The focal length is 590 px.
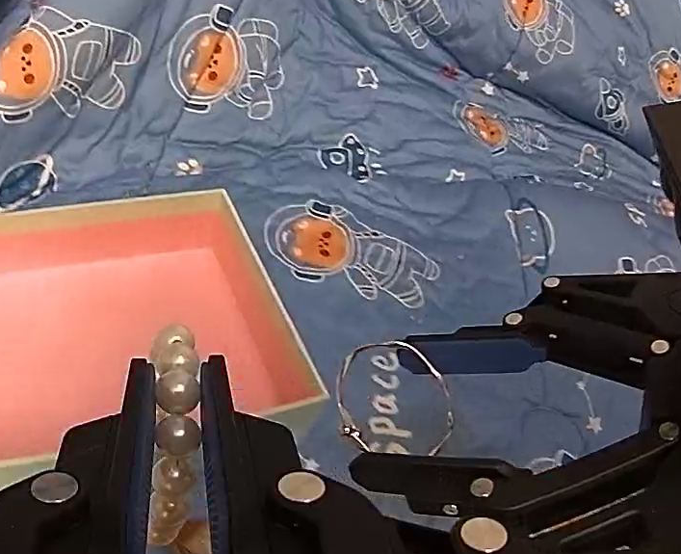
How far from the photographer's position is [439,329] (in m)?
0.381

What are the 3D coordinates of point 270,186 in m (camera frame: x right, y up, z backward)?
(-0.052, 0.067, -0.434)

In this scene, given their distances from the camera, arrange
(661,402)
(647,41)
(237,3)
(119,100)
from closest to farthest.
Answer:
(661,402), (119,100), (237,3), (647,41)

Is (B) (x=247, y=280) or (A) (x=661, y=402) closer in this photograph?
(A) (x=661, y=402)

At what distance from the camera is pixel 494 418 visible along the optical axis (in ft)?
1.143

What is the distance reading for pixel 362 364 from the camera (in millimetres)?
347

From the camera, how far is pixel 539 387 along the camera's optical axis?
377 millimetres

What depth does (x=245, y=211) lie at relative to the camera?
0.407m

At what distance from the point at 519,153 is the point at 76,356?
45.6cm

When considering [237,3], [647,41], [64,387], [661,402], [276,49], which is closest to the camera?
[661,402]

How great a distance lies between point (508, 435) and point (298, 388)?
0.463 ft

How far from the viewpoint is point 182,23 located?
1.268 ft

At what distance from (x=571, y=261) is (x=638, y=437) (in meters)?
0.326

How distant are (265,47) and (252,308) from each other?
0.226m

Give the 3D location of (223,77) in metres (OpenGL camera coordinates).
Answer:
(-0.085, 0.151, -0.425)

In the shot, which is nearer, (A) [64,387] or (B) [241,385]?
(A) [64,387]

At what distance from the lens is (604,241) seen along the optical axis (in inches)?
19.16

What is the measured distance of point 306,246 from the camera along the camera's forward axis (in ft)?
1.316

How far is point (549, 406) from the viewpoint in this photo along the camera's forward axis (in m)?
0.370

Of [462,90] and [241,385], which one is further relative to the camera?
[462,90]

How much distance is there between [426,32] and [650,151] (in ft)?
1.078

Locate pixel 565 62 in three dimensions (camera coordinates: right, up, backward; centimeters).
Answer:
(25.9, 22.1, -58.6)
